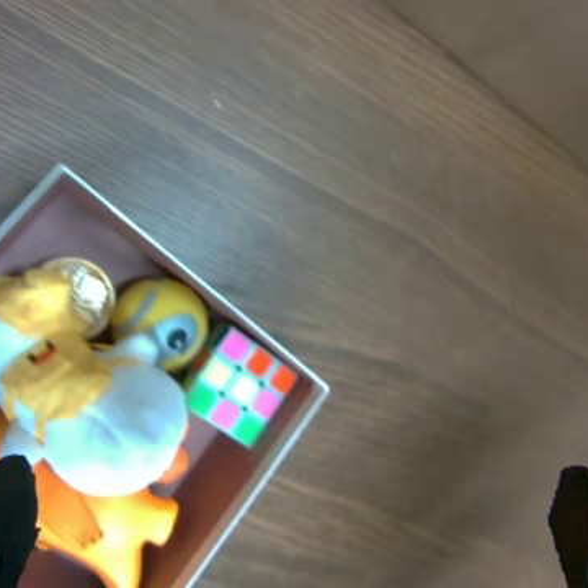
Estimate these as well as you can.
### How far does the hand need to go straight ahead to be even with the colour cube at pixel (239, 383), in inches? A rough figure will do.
8 inches

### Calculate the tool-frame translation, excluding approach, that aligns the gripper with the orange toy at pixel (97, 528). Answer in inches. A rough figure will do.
4 inches left / 7 inches down

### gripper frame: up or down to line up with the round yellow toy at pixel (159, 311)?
down

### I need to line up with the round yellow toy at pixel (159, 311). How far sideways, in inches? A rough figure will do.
3 inches left

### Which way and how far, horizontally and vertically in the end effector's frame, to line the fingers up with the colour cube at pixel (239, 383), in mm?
36 millimeters left / 120 millimeters down

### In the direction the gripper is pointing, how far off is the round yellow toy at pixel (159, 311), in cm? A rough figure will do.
20 centimeters

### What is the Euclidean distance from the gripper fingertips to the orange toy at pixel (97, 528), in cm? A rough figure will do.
24 centimeters

